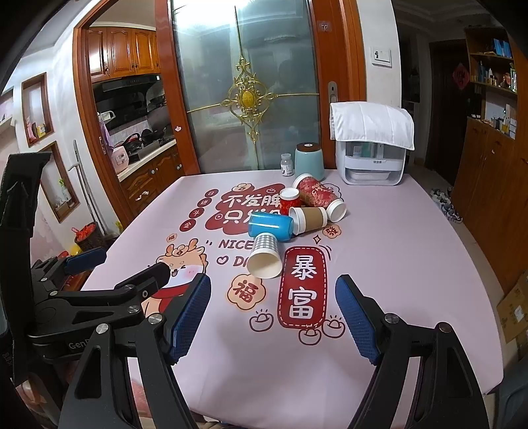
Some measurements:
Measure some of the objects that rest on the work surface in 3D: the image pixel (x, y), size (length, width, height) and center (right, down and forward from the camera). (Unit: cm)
1. checkered paper cup: [264, 261]; [7.5, 6.9, 6.9]; [0.0, 8.6, 43.4] cm

